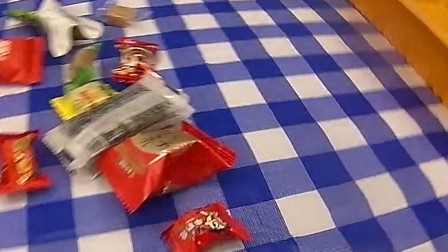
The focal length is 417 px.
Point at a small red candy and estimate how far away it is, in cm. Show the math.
Location: (204, 232)
Edges: (169, 249), (235, 218)
Size in the image = √((235 − 169)² + (249 − 218)²) = 73 px
True size ≈ 3.7 cm
Depth = focal length × true size ÷ size in the image = 417 × 3.7 ÷ 73 = 21.1 cm
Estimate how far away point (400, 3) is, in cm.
30.4
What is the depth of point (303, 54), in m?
0.335
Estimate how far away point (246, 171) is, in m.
0.248
